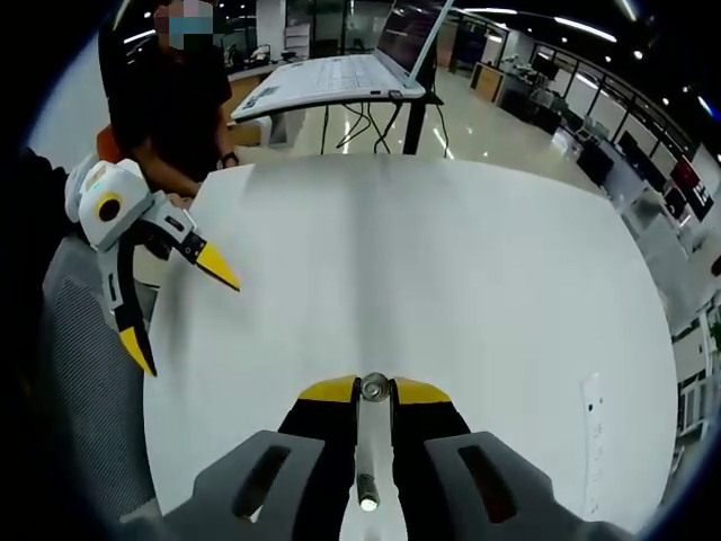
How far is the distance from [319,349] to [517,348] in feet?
0.735

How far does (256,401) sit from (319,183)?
0.313 meters

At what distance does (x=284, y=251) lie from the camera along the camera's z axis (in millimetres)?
279

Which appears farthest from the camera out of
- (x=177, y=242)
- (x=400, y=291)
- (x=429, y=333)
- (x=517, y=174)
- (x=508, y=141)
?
(x=508, y=141)

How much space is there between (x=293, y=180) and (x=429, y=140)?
7.337 feet

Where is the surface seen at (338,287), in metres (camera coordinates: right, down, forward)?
(-0.034, 0.013, 0.259)

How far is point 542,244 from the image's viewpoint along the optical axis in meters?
0.323

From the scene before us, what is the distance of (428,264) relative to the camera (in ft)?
0.930

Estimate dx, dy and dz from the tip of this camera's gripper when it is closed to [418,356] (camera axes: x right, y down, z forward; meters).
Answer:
(0.045, 0.019, 0.100)

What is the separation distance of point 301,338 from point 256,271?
4.04 inches

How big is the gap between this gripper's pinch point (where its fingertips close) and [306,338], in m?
0.123

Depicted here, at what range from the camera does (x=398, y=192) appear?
349 mm

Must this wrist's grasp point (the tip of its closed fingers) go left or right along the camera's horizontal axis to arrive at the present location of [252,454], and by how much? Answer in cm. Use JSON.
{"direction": "left", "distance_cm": 3.6}

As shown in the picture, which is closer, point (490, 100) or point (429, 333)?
point (429, 333)

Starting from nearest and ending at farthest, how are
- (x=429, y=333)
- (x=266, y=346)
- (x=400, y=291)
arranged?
1. (x=266, y=346)
2. (x=429, y=333)
3. (x=400, y=291)

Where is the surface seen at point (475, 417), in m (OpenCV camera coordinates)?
(0.108, 0.144, 0.193)

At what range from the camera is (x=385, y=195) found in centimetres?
34.3

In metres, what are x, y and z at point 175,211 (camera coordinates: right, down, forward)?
(-0.181, -0.060, 0.162)

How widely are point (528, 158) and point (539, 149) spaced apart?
706mm

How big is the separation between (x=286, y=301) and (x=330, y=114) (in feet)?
9.011

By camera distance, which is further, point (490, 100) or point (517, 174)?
point (490, 100)

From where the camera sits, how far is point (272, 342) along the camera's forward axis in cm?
22.3

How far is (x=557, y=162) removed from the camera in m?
2.404

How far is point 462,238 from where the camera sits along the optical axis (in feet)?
1.018

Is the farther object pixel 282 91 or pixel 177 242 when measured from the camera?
pixel 282 91

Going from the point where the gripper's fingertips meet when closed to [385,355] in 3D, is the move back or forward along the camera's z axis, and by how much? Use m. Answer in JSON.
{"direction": "forward", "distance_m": 0.100}

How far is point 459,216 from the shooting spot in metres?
0.332
